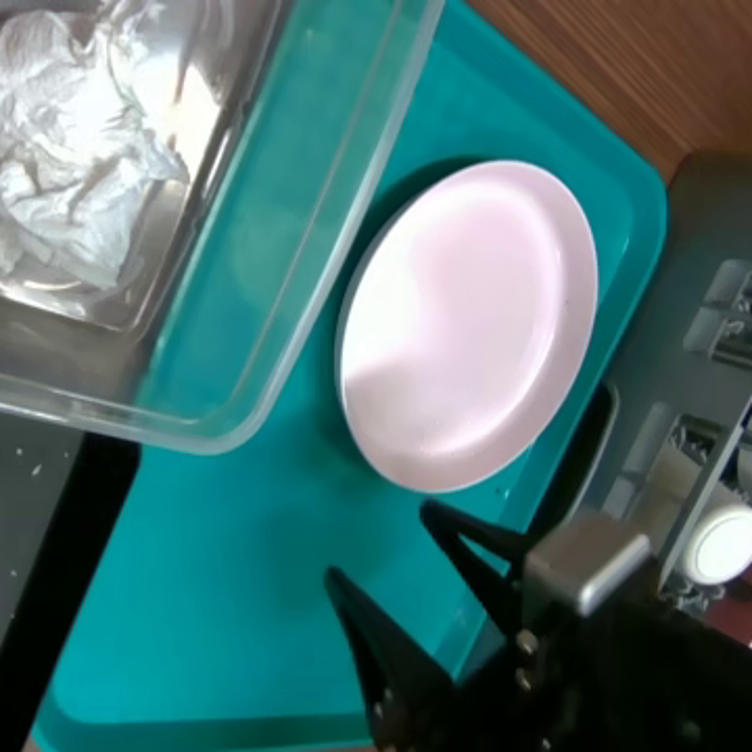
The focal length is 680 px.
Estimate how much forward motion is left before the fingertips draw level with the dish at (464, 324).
Around 0.293 m to go.

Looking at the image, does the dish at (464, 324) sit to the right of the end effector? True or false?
true

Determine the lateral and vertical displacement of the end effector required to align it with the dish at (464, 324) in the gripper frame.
The gripper should go 0.103 m right and 0.072 m down.

